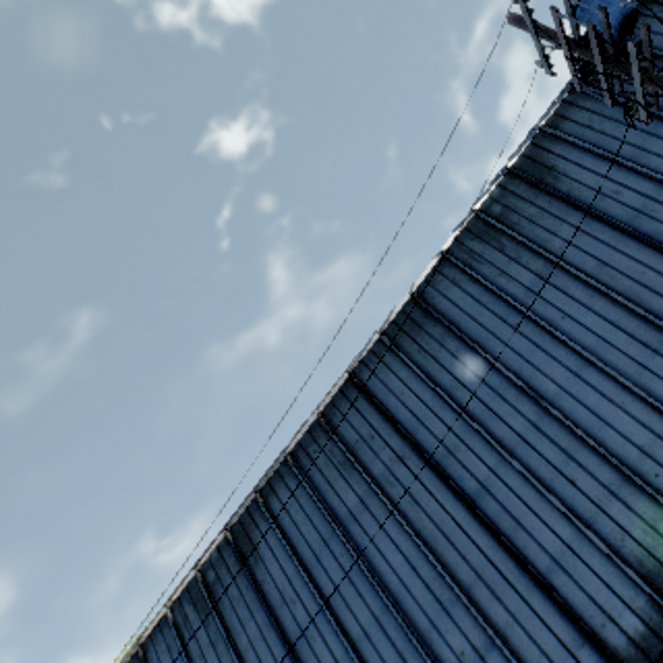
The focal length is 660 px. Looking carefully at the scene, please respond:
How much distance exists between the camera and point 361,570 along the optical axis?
54.6 ft

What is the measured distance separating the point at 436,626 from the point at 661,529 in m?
5.29

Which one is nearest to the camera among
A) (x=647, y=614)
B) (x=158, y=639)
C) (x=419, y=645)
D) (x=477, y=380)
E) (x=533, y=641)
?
(x=647, y=614)

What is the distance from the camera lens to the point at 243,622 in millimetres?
18379

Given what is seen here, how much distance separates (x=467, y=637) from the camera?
1453 cm

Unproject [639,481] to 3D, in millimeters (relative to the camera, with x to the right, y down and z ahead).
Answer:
(6120, 2914, 13203)

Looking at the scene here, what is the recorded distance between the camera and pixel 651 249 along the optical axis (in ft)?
47.8

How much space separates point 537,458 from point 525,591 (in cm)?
269

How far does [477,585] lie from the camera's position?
48.3ft

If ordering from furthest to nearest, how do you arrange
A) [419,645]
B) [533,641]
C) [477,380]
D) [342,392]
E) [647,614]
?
1. [342,392]
2. [477,380]
3. [419,645]
4. [533,641]
5. [647,614]

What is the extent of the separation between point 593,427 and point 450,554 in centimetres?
428

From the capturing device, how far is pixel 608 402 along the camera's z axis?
14.2 m

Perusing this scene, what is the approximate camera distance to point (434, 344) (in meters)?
17.4

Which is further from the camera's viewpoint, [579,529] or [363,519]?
[363,519]

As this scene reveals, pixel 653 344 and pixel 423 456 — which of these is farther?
pixel 423 456

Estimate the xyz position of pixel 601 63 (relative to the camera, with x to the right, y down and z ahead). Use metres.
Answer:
(4.11, -4.08, 9.55)

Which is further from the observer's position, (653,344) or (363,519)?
(363,519)

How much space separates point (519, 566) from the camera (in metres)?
14.3

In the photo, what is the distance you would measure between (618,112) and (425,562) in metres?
12.0

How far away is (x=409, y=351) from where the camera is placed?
1785cm

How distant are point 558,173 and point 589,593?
32.4ft

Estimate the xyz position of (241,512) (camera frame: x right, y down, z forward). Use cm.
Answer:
(-265, 537, 2074)

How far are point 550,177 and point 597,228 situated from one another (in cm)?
214
